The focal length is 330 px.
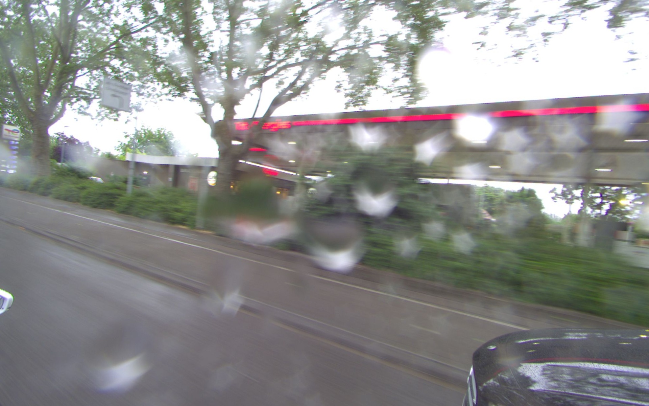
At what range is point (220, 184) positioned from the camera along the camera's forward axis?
54.9 ft

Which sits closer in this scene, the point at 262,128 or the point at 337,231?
the point at 337,231

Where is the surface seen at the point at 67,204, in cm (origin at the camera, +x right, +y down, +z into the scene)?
(-1244, -35, 1604)

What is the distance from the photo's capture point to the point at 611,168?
1835 centimetres

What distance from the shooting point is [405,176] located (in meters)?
9.98

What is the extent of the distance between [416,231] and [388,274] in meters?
2.63

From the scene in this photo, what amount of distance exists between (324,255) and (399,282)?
2.30 meters

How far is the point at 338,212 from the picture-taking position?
8.82 meters

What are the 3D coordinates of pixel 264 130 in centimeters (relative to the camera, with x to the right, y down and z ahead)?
(-340, -436, 1856)

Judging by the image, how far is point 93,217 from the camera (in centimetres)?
1239

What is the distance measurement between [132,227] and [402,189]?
8528mm

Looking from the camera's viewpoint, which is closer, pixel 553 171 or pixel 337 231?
pixel 337 231

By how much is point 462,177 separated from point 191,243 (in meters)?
25.6

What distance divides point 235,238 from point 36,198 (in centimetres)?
1438

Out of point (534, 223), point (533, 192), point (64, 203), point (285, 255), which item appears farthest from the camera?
point (533, 192)

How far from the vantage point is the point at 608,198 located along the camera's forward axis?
43.7 metres

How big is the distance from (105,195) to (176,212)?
4930 millimetres

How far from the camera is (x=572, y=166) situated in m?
18.8

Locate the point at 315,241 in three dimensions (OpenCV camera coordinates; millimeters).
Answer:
(-274, 752, 9036)

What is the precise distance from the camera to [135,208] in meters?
13.6

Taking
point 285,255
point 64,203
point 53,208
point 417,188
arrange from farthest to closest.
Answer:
point 64,203
point 53,208
point 417,188
point 285,255

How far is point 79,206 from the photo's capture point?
15.7 meters

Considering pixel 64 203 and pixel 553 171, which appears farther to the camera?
pixel 553 171
